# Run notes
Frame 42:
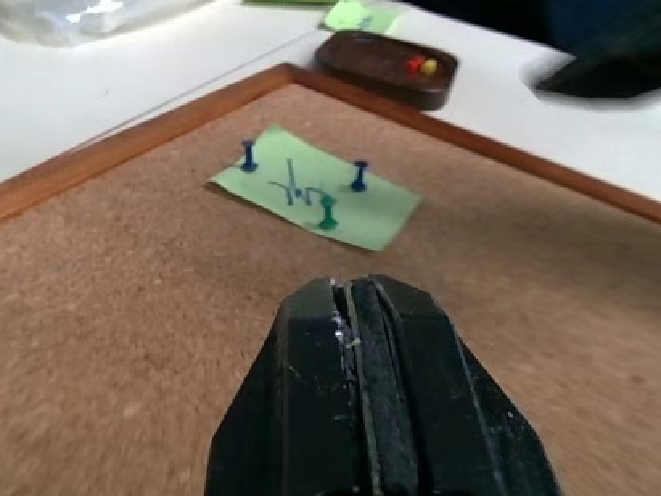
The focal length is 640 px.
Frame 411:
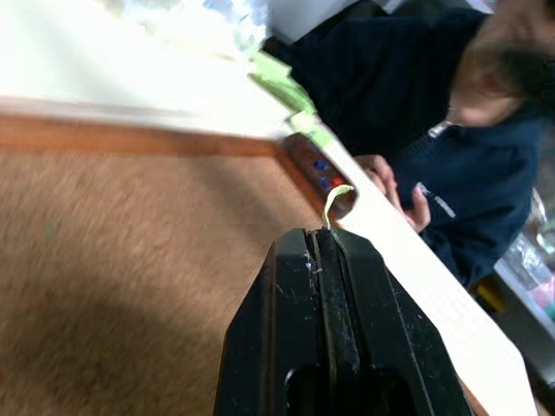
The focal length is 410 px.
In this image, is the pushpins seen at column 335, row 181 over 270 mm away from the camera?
Yes

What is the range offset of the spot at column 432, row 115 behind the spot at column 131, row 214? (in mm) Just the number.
613

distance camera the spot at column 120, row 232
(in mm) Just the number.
154

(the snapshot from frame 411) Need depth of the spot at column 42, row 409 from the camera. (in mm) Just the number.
98

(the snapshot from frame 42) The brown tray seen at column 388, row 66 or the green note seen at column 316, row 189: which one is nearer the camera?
green note

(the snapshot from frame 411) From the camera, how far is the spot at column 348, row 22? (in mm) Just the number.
812

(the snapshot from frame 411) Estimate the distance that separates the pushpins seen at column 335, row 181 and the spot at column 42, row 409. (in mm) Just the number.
334

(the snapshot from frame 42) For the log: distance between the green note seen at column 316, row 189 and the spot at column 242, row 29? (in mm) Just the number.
250

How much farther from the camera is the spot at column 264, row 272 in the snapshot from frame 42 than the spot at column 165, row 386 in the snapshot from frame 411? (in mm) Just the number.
96

